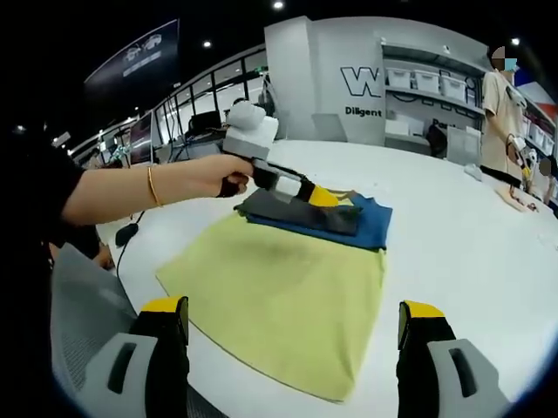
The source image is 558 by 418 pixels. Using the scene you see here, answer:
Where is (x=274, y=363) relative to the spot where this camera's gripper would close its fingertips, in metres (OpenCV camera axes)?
(-0.028, 0.107, 0.030)

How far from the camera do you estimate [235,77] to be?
295.6cm

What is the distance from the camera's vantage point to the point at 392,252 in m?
0.278

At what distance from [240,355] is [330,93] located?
9.361 feet

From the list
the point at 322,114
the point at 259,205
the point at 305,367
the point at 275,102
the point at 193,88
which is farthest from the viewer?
the point at 193,88

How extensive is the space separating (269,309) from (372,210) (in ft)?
0.956

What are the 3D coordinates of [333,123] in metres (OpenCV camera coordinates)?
(0.520, -1.121, 1.917)

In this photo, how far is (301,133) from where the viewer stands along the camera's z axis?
219.1 centimetres

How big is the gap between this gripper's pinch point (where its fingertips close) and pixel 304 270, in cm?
14.8

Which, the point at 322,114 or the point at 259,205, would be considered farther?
the point at 322,114

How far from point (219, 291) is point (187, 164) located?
0.188m

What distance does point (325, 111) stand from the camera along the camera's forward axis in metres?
2.332

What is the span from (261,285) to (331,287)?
10.2 centimetres

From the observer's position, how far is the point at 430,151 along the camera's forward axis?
1.505 meters

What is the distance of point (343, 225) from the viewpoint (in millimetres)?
342

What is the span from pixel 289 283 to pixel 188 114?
218.66 inches

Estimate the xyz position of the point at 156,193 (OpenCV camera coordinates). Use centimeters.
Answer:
(-16.5, -3.1, 18.4)

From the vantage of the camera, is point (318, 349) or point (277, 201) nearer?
point (318, 349)

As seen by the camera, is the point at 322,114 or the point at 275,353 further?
the point at 322,114

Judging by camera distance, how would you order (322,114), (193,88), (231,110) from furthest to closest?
(193,88) > (322,114) > (231,110)

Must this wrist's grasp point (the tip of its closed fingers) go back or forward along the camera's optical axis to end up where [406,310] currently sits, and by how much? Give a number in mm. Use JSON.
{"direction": "back", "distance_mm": 49}

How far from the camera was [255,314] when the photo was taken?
21.5 centimetres

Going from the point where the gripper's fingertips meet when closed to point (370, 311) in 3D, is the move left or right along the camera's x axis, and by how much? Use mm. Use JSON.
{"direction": "right", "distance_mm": 93}

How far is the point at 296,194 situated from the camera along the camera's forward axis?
24.8cm

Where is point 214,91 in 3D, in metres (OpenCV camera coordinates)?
(-1.787, -3.029, 3.325)

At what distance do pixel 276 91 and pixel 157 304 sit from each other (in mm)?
2825

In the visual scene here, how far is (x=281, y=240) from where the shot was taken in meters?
0.336
